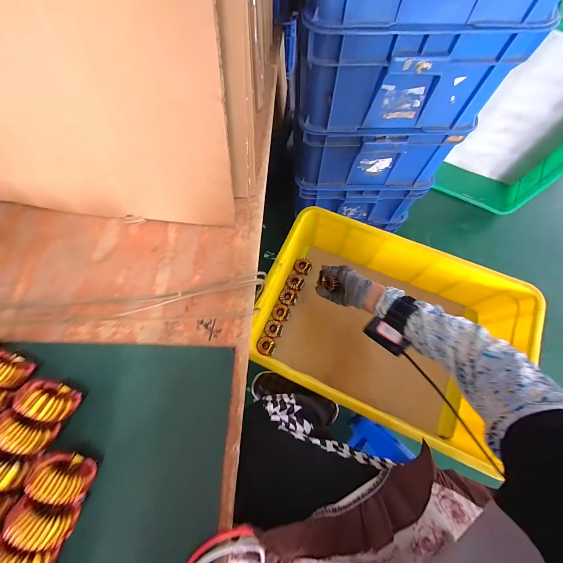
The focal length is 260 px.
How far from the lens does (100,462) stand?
265 mm

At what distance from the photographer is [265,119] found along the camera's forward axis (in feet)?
1.402

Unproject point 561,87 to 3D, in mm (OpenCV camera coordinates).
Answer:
(910, -630, 835)

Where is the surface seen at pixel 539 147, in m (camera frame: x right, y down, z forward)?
(0.977, -0.509, 0.972)

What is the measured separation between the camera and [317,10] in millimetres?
406

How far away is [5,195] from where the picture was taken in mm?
362

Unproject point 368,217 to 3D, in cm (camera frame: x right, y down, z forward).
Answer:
(31.0, -22.9, 91.2)

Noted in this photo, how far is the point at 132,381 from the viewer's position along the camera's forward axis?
0.297 m

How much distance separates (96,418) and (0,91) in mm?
364

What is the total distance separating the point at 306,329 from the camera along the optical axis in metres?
0.775

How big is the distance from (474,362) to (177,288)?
40.0 centimetres

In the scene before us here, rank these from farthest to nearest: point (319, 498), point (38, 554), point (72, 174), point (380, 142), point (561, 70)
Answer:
point (561, 70) > point (380, 142) > point (319, 498) > point (72, 174) > point (38, 554)

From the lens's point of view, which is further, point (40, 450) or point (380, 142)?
point (380, 142)

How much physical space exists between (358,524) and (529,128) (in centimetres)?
138.8

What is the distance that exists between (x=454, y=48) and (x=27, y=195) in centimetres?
70.4

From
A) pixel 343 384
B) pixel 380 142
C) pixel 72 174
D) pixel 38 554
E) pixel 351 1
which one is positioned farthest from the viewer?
pixel 343 384

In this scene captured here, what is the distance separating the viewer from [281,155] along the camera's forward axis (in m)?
1.180

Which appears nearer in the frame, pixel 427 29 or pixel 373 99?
pixel 427 29

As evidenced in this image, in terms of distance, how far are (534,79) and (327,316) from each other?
3.625ft

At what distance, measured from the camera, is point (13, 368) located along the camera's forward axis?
0.864 feet

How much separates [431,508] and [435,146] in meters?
0.710

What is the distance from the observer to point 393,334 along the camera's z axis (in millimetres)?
413

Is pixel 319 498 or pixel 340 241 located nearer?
pixel 319 498
